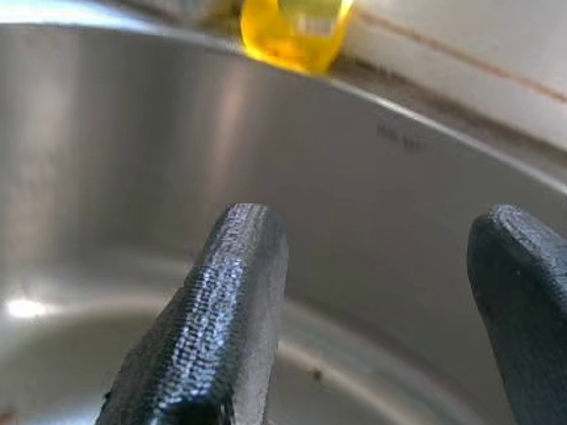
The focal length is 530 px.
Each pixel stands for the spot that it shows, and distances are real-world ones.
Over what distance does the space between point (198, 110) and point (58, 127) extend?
0.268ft

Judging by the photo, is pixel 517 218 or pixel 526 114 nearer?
pixel 517 218

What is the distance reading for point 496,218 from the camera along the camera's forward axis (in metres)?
0.093

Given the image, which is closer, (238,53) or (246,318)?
(246,318)

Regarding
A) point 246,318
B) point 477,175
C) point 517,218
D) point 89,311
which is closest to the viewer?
point 246,318

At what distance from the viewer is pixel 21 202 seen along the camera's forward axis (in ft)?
1.055

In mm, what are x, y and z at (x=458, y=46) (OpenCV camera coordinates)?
(119, -113, 347)

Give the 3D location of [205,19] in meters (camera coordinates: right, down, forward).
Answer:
(-0.052, -0.129, 0.352)

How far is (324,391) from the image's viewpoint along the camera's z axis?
385 mm

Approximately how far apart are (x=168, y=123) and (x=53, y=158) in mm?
69

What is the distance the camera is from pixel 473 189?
0.319m

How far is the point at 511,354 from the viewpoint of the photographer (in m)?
0.082

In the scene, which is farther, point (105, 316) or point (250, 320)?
point (105, 316)

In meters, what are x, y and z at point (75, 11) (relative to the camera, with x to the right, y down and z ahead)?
(-0.119, -0.116, 0.309)

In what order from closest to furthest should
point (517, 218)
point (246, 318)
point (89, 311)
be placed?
point (246, 318)
point (517, 218)
point (89, 311)

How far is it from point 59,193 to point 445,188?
0.774 feet

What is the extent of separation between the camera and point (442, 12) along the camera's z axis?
1.123 ft

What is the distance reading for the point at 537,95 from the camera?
338mm

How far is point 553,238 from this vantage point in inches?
3.24

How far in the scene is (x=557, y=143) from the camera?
13.55 inches

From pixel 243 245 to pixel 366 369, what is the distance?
333 mm

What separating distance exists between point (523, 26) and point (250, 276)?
324 mm

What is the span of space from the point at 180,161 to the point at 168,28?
85 mm
